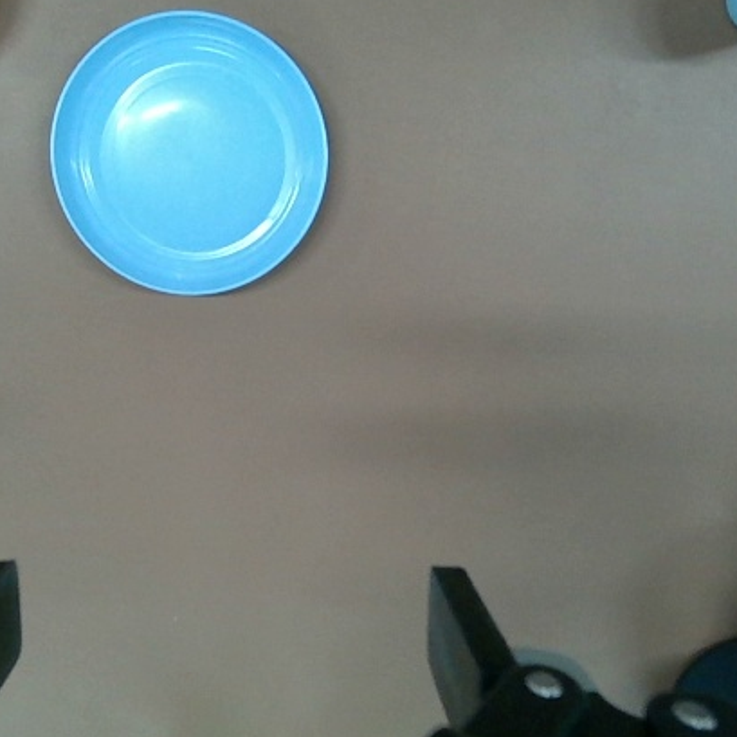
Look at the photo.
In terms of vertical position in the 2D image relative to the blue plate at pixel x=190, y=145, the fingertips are further down.
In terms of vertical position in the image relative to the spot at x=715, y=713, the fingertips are further up.
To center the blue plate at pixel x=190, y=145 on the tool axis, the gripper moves 5.0 cm left and 15.4 cm up.
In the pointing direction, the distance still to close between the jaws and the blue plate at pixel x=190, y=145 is 37.6 cm.
